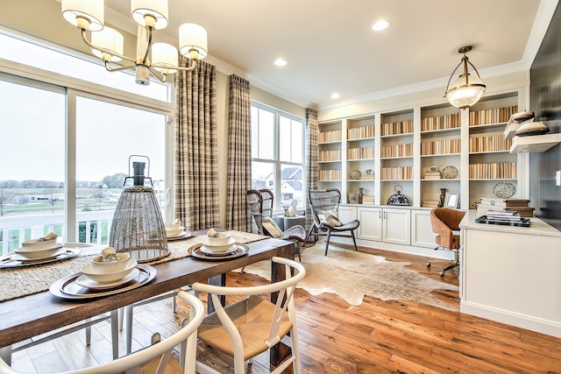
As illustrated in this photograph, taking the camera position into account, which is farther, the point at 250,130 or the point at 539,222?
the point at 250,130

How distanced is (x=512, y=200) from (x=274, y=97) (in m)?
3.62

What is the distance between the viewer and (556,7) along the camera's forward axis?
2.16 metres

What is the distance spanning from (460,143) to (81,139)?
195 inches

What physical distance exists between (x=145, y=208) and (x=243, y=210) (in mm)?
2470

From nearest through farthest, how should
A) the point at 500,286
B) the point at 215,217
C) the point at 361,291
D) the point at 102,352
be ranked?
1. the point at 102,352
2. the point at 500,286
3. the point at 361,291
4. the point at 215,217

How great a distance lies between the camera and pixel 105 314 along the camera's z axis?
6.52 feet

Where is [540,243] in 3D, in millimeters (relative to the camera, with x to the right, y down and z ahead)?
(2092, 459, 2061)

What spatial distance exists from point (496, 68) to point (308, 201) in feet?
11.2

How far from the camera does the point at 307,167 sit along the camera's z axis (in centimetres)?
527

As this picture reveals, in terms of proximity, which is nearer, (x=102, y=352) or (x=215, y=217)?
(x=102, y=352)

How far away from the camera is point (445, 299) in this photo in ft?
8.56

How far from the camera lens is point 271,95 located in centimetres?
447

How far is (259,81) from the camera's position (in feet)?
13.5

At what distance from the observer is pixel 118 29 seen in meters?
2.50

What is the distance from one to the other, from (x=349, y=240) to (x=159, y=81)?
13.6 feet

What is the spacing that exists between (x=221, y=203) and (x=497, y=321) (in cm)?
316

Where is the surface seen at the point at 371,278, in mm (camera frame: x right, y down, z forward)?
(1112, 1128, 3139)

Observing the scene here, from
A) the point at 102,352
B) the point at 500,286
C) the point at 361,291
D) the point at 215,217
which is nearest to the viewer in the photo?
the point at 102,352

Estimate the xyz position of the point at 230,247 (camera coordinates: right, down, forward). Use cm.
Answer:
(-28, 35, 147)

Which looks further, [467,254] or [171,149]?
[171,149]

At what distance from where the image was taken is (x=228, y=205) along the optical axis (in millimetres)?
3590

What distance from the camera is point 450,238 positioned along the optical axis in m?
3.12
